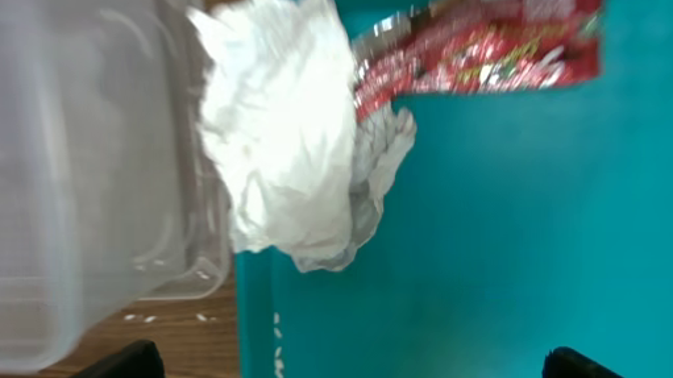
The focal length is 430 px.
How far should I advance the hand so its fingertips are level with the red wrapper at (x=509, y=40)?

Close to 131 millimetres.

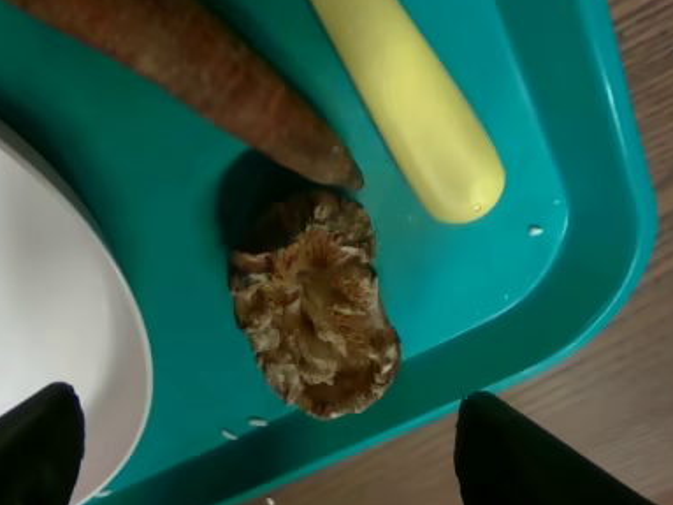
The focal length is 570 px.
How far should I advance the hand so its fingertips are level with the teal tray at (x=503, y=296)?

Close to 75 millimetres.

